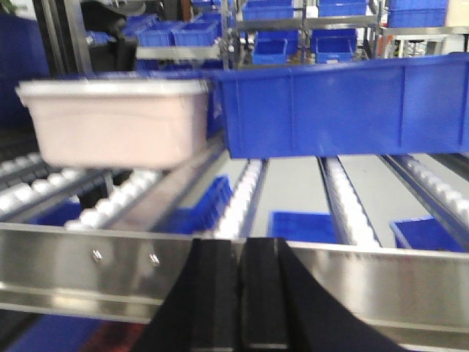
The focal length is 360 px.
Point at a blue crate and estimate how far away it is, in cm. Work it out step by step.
Position in the image: (344, 106)
Edges: (336, 64), (339, 154)
Size in the image = sqrt((339 - 336)^2 + (154 - 64)^2) = 90 px
True size: about 16.2 cm
Depth = focal length * true size / size in the image = 360 * 16.2 / 90 = 64.8 cm
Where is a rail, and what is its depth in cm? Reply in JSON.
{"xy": [89, 272], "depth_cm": 36.4}
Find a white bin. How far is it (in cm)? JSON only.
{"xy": [118, 121], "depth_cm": 60.1}
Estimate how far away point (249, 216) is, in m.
0.47
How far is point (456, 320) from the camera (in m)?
0.30
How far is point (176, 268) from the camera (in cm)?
34.4
